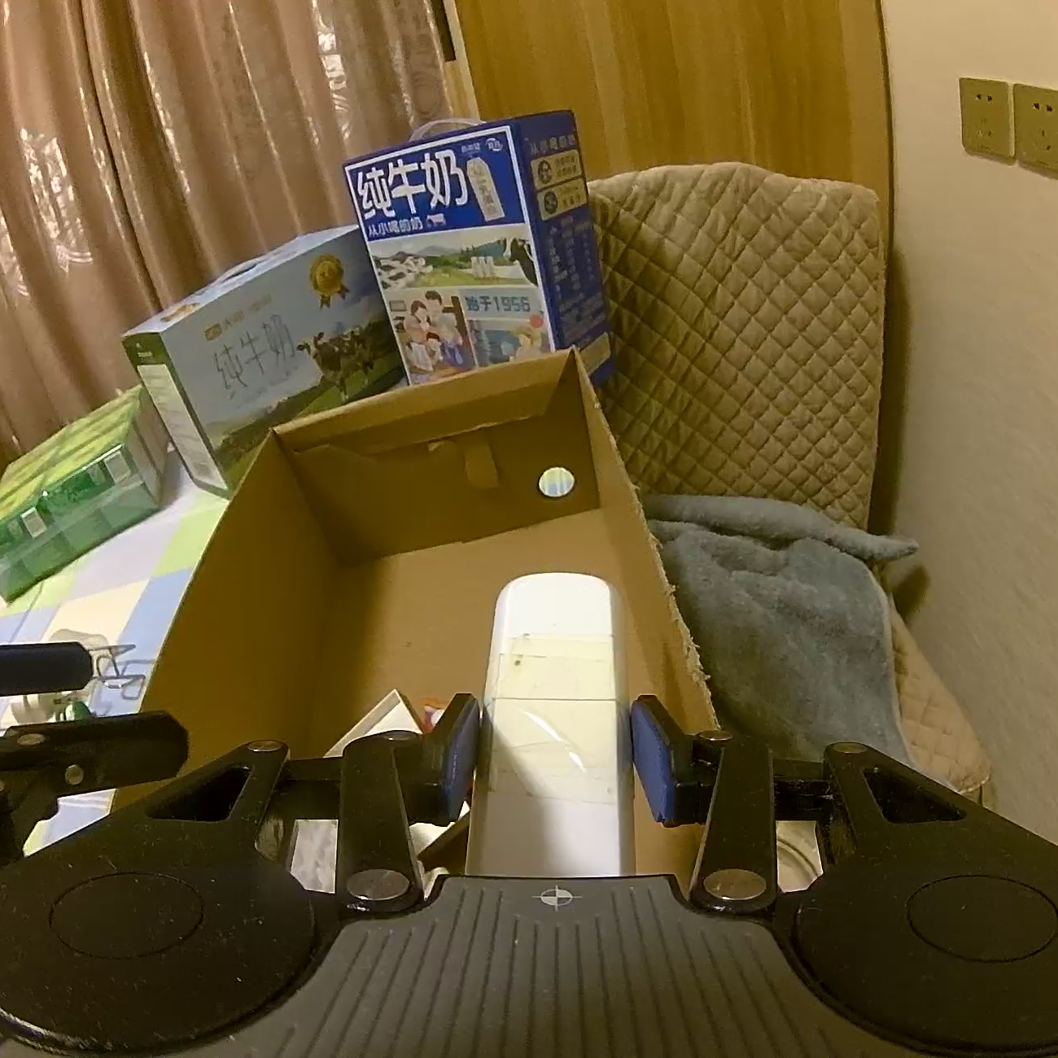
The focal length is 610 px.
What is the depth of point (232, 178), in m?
1.137
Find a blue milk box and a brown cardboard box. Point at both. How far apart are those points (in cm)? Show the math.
Blue milk box: pixel (477, 225), depth ≈ 47.5 cm
Brown cardboard box: pixel (369, 541), depth ≈ 44.2 cm
Offset in the image plane ≈ 28.8 cm
Depth offset = 47.5 - 44.2 = 3.3 cm
Distance = √(offset in the image plane² + depth offset²) = √(28.8² + 3.3²) = 29.0 cm
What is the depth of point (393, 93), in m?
1.073
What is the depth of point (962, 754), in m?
0.546
